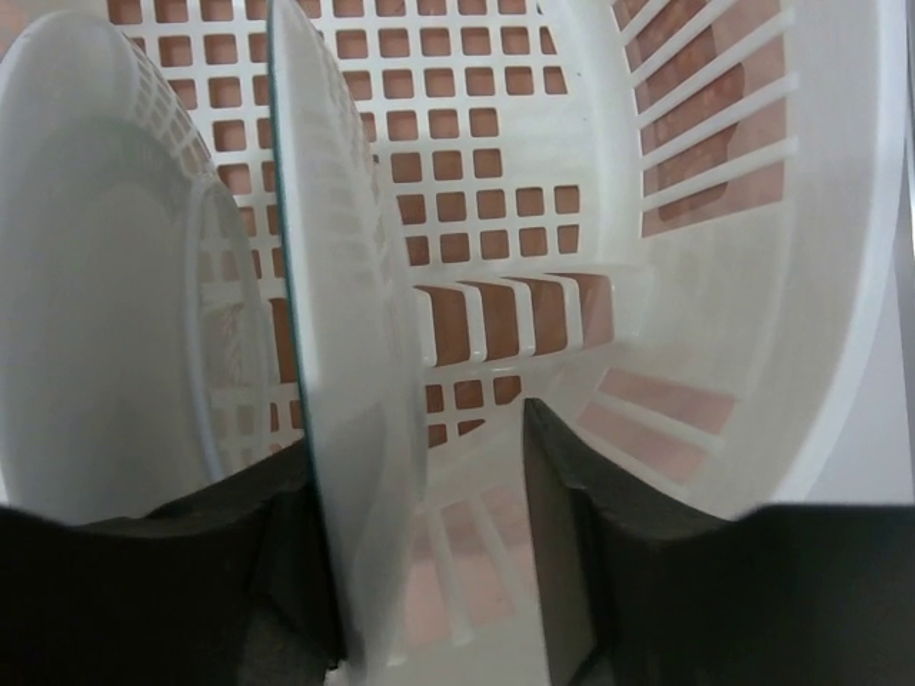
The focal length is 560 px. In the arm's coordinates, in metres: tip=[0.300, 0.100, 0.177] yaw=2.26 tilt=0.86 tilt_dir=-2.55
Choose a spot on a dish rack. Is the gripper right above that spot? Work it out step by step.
Dish rack: pixel (715, 172)
Spot straight below the gripper: (429, 371)
Offset right in the picture: about 0.117 m
Offset up in the picture: about 0.089 m
Picture right, in the arm's axes = (cos(yaw), sin(yaw)) = (cos(2.26), sin(2.26)) = (-0.636, 0.772)
Picture up, in the arm's axes = (-sin(yaw), cos(yaw)) = (-0.772, -0.636)
Move = offset right * picture right + offset up * picture up = 0.117 * (-0.636, 0.772) + 0.089 * (-0.772, -0.636) = (-0.143, 0.034) m
Target = tip + move = (0.300, 0.100) + (-0.143, 0.034) = (0.157, 0.134) m
Distance to move = sqrt((-0.143)^2 + 0.034^2) = 0.147 m
Lined up (within 0.02 m)? 0.147 >= 0.02, so no
